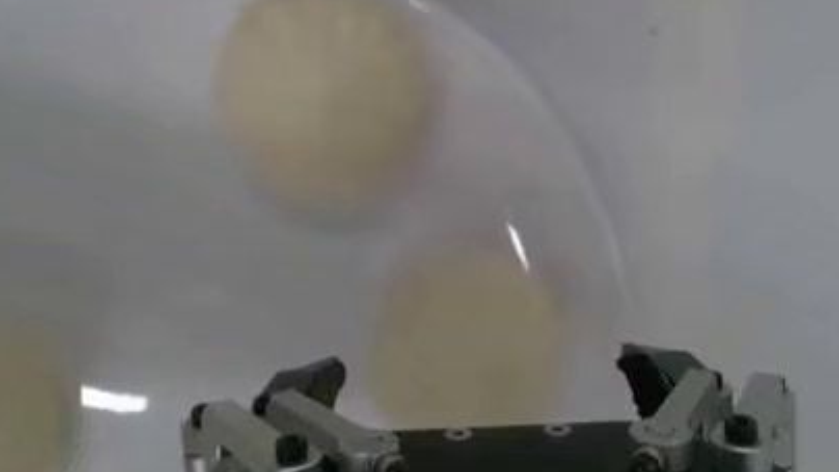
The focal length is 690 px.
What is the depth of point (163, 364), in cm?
25.8
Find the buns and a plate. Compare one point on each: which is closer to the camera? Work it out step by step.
Buns: pixel (320, 88), depth ~ 28.0 cm
Plate: pixel (28, 146), depth ~ 24.7 cm
Depths: 24.7 < 28.0
Closer to the camera: plate
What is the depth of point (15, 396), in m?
0.241
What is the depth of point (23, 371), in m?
0.243
